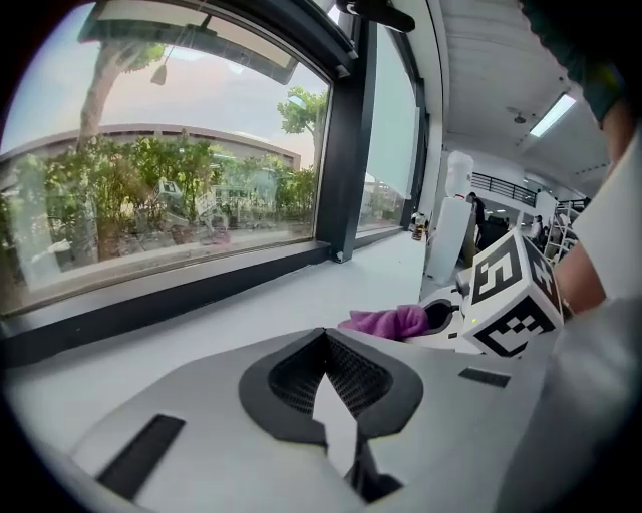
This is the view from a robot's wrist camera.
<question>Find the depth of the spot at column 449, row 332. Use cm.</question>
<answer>12.1 cm</answer>
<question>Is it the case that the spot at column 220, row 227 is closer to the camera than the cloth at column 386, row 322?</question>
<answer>no</answer>
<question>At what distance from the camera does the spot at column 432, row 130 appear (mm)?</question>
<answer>1874 mm</answer>
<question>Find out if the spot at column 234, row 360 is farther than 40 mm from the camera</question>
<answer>yes</answer>
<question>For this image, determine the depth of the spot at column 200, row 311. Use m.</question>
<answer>0.202 m</answer>
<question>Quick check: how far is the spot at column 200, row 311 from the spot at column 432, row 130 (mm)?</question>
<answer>3593 mm</answer>
